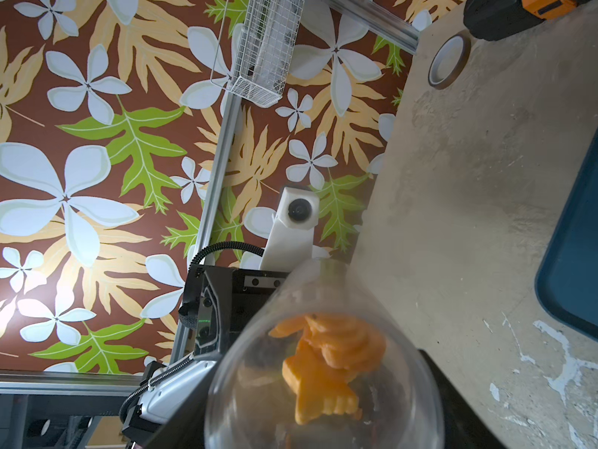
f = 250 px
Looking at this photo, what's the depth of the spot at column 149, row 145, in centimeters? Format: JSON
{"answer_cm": 60.4}
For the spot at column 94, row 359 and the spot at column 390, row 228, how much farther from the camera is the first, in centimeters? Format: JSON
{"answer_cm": 10.8}
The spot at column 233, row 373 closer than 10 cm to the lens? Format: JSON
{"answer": true}
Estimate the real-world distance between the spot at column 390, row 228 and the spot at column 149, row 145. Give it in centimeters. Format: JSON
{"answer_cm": 58.3}
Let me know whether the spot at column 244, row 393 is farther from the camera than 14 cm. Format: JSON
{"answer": false}
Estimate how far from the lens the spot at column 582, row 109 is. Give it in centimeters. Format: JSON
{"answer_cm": 26.3}
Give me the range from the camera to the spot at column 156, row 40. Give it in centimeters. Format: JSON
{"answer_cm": 56.5}
